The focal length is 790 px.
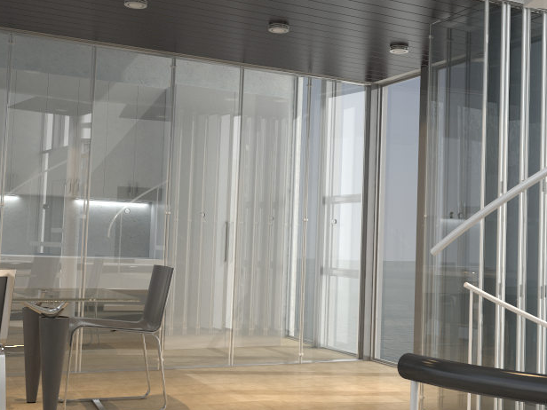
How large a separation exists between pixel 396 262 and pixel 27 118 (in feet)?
11.4

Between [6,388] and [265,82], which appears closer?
[6,388]

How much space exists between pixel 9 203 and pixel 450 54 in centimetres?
352

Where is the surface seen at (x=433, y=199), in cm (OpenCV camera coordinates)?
(109, -4, 532)

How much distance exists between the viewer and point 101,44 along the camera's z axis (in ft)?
21.4

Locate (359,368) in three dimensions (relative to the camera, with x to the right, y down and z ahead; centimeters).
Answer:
(77, 147, 707)

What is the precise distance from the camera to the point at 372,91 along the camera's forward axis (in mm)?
7683

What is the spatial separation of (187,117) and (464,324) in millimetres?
3128

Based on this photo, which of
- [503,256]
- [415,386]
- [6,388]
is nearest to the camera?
[415,386]

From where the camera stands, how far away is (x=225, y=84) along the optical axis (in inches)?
277

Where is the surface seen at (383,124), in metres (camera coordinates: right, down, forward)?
(1.07, -0.79, 7.66)

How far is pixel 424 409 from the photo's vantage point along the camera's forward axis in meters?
5.29

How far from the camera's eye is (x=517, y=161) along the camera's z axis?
196 inches

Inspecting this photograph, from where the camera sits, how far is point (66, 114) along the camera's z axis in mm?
6421

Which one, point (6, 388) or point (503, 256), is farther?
point (6, 388)

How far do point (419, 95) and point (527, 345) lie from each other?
286 cm

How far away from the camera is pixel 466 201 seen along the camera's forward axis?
16.3 feet

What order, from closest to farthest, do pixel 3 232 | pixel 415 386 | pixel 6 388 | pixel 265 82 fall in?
pixel 415 386, pixel 6 388, pixel 3 232, pixel 265 82

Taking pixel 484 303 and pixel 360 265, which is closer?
pixel 484 303

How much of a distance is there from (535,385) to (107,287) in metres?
4.55

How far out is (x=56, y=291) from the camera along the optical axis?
5139 millimetres

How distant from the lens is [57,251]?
6362 millimetres

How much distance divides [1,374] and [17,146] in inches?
99.2
